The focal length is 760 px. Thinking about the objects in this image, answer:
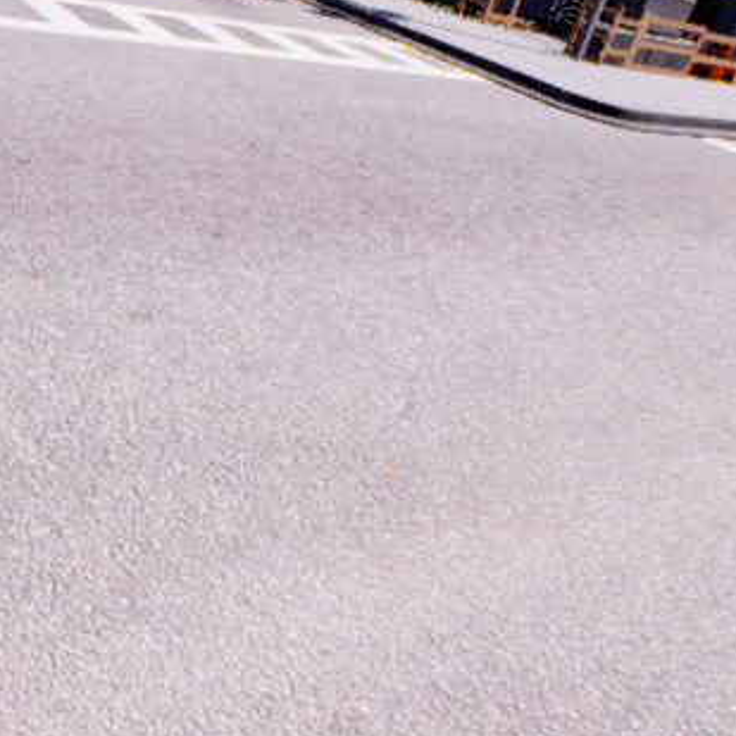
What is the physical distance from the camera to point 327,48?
1465 cm

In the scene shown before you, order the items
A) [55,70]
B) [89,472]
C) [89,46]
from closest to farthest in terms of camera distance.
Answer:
[89,472] → [55,70] → [89,46]

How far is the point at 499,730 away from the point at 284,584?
92 centimetres

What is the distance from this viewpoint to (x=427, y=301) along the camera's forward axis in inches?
226

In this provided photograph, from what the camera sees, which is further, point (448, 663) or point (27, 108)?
point (27, 108)

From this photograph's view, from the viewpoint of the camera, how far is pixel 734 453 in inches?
196

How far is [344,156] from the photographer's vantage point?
857 centimetres

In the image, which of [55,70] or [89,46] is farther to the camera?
[89,46]

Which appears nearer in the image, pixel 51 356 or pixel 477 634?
pixel 477 634

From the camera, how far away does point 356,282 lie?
5688 millimetres

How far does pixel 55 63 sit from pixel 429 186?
15.4 ft

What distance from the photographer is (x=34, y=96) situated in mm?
7582

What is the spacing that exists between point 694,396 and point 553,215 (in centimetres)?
357

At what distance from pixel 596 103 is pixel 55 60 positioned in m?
9.85

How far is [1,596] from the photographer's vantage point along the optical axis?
8.11 ft

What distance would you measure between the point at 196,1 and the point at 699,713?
16.4 metres

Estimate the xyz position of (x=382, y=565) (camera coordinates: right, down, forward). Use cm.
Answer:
(5, 84, 319)

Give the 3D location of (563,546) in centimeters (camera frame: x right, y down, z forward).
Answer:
(89, 85, 368)

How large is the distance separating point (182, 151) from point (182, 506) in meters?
5.02

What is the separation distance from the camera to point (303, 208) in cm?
677

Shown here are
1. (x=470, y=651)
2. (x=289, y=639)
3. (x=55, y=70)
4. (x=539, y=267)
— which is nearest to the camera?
(x=289, y=639)

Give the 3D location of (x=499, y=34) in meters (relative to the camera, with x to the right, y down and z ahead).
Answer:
(3.29, -8.77, 21.71)

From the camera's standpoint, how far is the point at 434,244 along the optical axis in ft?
22.5
